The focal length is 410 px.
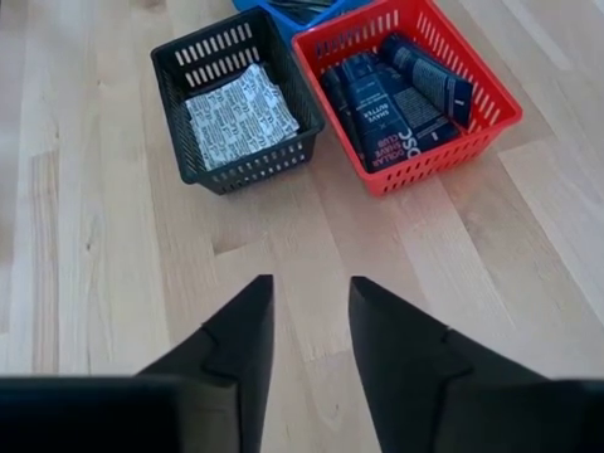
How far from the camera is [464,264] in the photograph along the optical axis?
29.3 centimetres

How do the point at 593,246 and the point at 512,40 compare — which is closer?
the point at 593,246

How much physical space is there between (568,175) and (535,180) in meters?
0.023

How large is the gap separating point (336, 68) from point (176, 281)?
0.216 meters

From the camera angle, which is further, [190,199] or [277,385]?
[190,199]

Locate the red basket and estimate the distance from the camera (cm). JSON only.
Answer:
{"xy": [412, 87], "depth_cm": 33.6}

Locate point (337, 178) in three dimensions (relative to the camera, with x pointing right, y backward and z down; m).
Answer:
(0.029, -0.338, -0.040)

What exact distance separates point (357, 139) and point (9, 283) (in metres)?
0.327

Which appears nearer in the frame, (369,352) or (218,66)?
(369,352)

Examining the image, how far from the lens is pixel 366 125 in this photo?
31.1 centimetres

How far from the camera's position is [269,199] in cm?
33.9

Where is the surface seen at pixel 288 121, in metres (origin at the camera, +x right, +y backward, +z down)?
(-0.012, -0.343, -0.088)

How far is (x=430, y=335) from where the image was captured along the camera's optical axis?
74mm

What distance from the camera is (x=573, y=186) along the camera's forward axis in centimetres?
30.4

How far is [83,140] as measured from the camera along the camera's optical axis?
0.401 m

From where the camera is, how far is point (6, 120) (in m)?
0.435

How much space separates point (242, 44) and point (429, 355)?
370 millimetres

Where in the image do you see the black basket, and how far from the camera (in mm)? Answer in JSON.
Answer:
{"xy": [239, 107], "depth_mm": 365}

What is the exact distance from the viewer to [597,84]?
336mm
